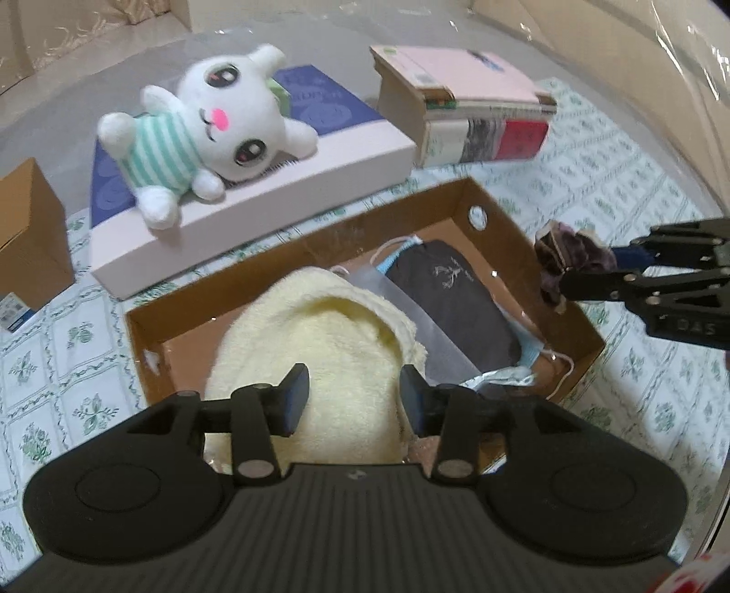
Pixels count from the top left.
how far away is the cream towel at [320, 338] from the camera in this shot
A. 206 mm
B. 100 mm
A. 206 mm
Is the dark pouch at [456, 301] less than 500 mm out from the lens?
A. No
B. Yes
B. Yes
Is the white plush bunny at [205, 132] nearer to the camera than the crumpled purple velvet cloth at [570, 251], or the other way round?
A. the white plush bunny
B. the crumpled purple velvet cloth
B. the crumpled purple velvet cloth
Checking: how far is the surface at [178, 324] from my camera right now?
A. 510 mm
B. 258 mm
B. 258 mm
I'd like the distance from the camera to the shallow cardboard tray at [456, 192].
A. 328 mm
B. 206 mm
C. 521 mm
A. 328 mm
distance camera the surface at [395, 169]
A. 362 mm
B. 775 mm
A. 362 mm
